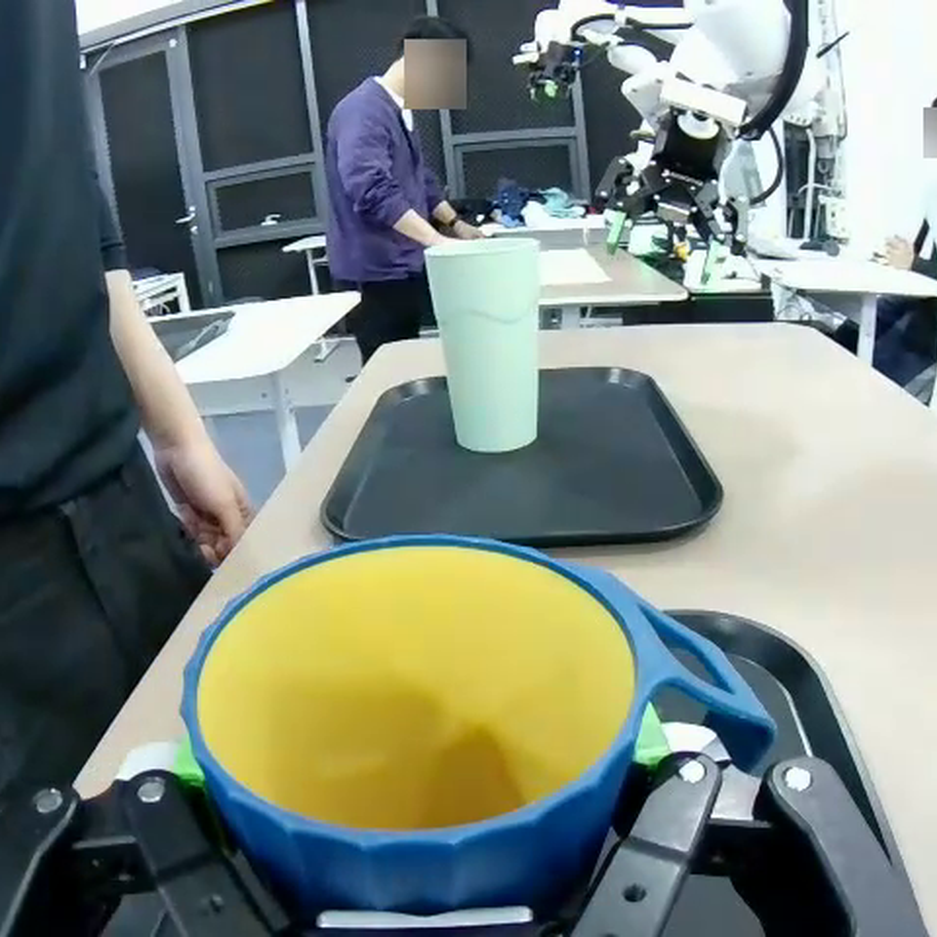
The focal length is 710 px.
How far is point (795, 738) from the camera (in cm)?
24.3
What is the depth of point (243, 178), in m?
4.491
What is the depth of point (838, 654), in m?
0.288
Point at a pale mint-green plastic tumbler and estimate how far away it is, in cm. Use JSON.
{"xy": [487, 282], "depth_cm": 48.7}
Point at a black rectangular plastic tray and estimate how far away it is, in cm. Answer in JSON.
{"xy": [611, 473], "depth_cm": 49.2}
